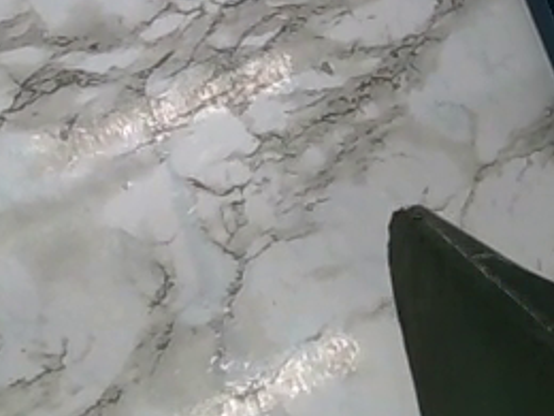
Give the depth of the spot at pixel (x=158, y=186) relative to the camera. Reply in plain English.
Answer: The estimated depth of the spot at pixel (x=158, y=186) from the camera is 374 millimeters.
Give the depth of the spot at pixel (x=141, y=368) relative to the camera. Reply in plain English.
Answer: The estimated depth of the spot at pixel (x=141, y=368) from the camera is 363 millimeters.
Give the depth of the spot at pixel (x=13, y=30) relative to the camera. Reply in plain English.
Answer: The estimated depth of the spot at pixel (x=13, y=30) from the camera is 351 millimeters.
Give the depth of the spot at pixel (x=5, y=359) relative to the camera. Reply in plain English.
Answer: The estimated depth of the spot at pixel (x=5, y=359) from the camera is 339 millimeters.
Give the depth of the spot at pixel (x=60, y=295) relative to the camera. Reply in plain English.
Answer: The estimated depth of the spot at pixel (x=60, y=295) from the camera is 351 millimeters.
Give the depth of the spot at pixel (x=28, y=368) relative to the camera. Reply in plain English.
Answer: The estimated depth of the spot at pixel (x=28, y=368) from the camera is 343 millimeters.
